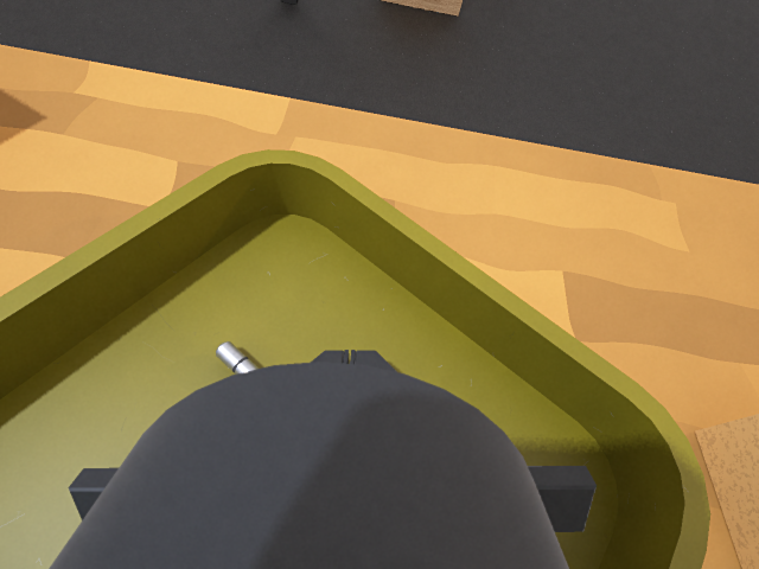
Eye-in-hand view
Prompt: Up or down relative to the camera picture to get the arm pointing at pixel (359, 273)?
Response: Up

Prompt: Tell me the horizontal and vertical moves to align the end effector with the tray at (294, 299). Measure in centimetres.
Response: Left: 2.2 centimeters, then up: 0.9 centimeters

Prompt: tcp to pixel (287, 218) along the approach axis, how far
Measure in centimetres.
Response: About 5.6 centimeters

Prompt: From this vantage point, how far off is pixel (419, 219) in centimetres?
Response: About 19.4 centimeters

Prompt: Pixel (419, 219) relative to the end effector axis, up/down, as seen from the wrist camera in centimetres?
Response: Up: 2.8 centimeters

